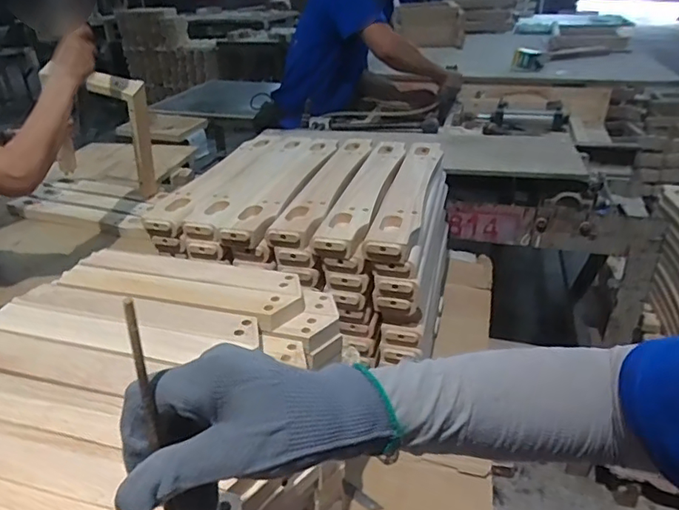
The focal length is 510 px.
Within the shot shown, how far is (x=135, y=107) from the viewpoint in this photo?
1273mm

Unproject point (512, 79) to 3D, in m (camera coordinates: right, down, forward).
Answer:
(0.756, -0.772, 2.320)

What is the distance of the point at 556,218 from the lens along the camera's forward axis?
4.149 feet

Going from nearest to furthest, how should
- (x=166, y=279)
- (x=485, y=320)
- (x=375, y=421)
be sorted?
(x=375, y=421) < (x=166, y=279) < (x=485, y=320)

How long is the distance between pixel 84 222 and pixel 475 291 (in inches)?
38.47

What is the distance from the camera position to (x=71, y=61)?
1.018m

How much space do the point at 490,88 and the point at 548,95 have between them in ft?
0.759

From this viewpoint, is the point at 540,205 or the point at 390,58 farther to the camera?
the point at 390,58

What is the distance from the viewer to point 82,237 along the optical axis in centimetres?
119.8

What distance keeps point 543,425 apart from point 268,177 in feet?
2.492

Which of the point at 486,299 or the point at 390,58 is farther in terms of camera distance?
the point at 390,58

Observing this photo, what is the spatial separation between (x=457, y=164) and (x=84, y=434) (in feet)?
4.005

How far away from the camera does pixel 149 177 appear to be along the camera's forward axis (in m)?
1.383

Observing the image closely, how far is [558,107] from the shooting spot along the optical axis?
2.063m

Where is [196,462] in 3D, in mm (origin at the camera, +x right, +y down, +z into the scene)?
(-66, 96, 233)

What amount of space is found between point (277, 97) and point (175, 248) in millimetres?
1508

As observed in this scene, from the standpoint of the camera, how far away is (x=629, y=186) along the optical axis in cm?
154.2

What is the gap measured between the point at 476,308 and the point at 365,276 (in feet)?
1.615

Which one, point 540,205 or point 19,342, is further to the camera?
point 540,205

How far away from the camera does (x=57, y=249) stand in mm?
1164

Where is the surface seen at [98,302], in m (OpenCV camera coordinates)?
(-0.262, 0.051, 0.540)

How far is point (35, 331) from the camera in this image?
494 mm

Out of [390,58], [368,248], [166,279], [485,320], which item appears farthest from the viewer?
[390,58]
